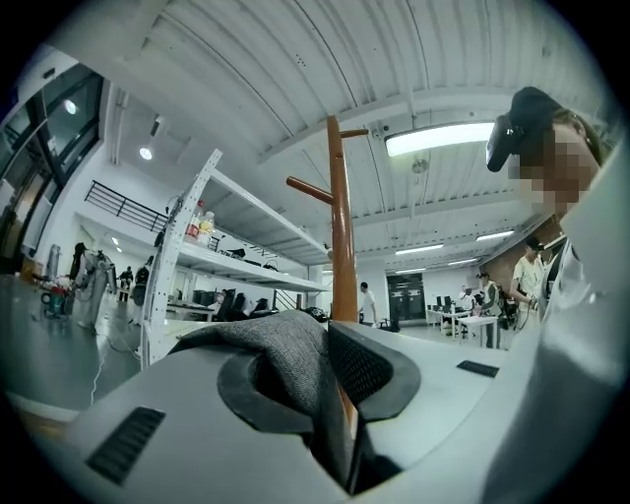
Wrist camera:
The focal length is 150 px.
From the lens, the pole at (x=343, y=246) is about 0.6 ft away.
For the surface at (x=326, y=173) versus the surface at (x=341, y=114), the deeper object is the surface at (x=326, y=173).
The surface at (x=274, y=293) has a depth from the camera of 13.8 ft.
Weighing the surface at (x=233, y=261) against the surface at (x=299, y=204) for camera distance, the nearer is the surface at (x=233, y=261).
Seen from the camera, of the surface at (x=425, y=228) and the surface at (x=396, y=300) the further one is the surface at (x=396, y=300).
